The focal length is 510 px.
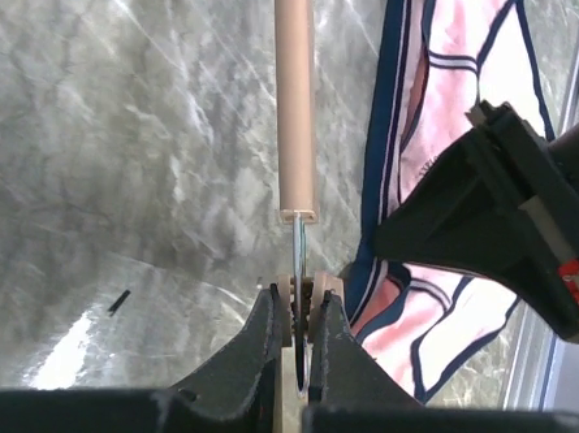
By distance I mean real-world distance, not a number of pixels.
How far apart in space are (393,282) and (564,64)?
11.70 inches

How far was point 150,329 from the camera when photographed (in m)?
0.200

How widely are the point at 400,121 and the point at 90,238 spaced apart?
0.176 metres

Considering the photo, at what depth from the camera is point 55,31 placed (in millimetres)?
178

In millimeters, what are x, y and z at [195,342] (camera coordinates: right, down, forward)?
(-39, 53, 212)

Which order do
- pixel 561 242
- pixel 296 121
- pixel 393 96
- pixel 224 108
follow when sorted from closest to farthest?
pixel 296 121
pixel 561 242
pixel 224 108
pixel 393 96

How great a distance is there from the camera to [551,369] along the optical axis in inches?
16.93

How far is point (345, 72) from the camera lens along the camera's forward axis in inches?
10.39

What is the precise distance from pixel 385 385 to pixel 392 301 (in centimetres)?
19.4

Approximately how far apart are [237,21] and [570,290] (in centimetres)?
17.0

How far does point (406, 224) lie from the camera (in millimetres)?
255

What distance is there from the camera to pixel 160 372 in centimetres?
20.3

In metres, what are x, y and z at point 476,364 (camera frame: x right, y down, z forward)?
(0.137, 0.108, 0.356)

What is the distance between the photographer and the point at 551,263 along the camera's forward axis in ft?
0.574

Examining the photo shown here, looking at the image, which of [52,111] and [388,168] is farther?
[388,168]

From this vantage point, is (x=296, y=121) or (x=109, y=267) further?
(x=109, y=267)

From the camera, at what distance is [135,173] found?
0.196 m
